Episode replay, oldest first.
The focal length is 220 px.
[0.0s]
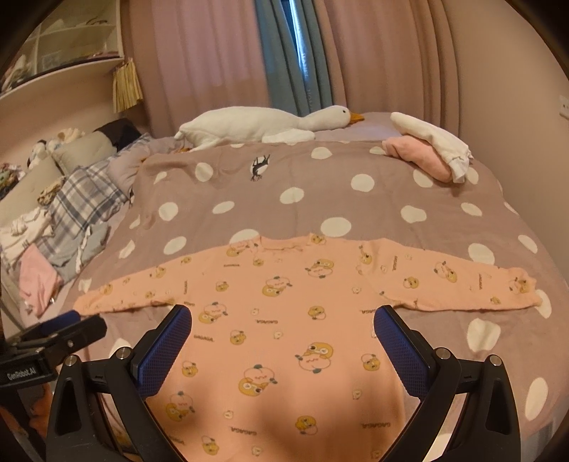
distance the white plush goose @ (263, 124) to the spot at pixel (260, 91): 649 mm.
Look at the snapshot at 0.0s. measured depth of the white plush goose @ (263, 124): 778 mm.
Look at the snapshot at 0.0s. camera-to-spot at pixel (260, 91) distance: 1166 mm.
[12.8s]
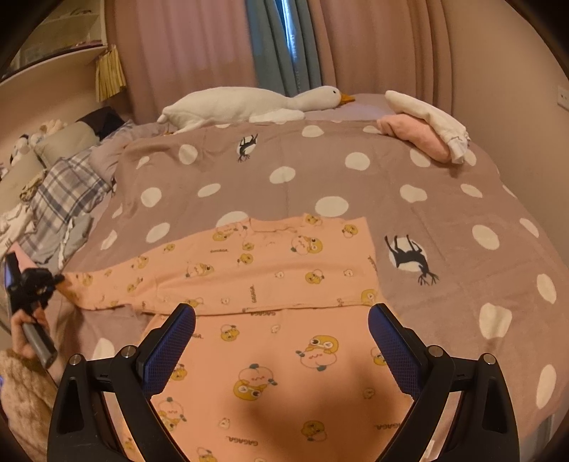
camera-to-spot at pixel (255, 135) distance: 621 mm.
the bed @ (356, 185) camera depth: 468 mm.
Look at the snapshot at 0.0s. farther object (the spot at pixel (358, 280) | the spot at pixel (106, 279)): The spot at pixel (106, 279).
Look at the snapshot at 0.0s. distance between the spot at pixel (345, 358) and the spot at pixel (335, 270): 157 mm.
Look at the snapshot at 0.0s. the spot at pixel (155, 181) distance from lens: 695 mm.
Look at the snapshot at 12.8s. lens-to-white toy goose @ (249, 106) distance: 698 mm.
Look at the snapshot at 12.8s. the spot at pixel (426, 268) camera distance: 279 mm.
